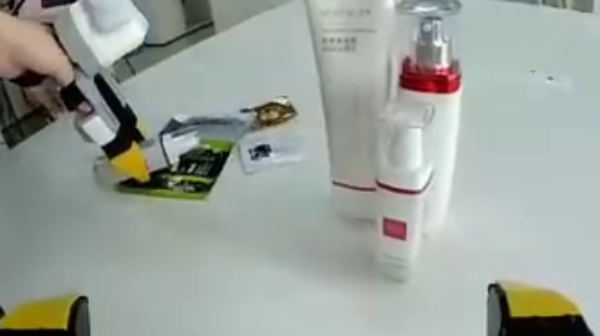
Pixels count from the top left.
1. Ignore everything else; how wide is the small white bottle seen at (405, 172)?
Roughly 2.8 cm.
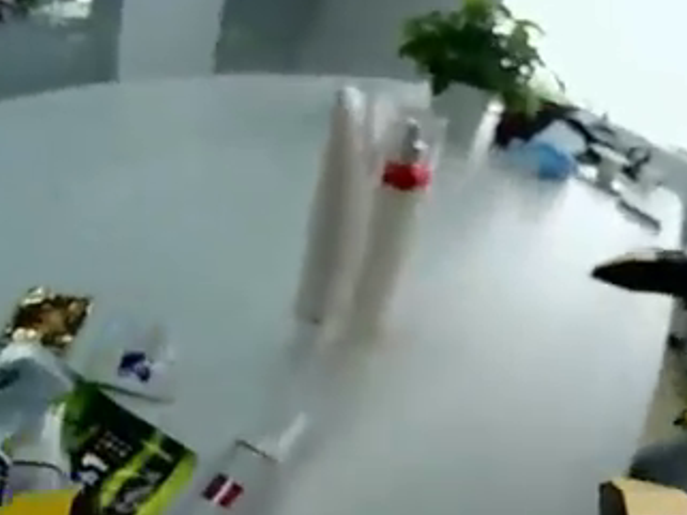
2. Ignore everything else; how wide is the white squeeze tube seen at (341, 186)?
Roughly 3.3 cm.
